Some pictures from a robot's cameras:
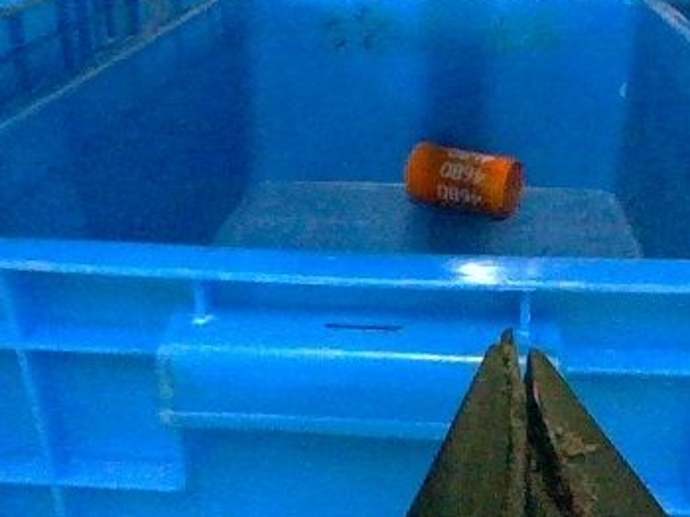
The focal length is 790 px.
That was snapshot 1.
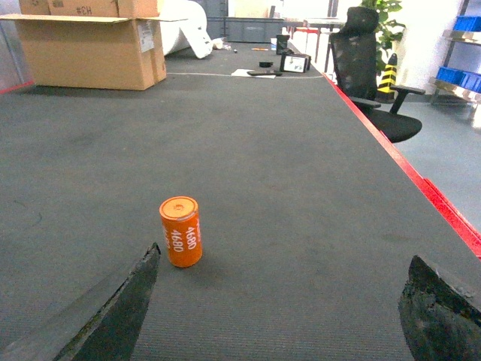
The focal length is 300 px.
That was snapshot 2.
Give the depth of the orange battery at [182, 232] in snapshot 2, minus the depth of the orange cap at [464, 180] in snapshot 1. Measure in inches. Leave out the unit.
-8.5
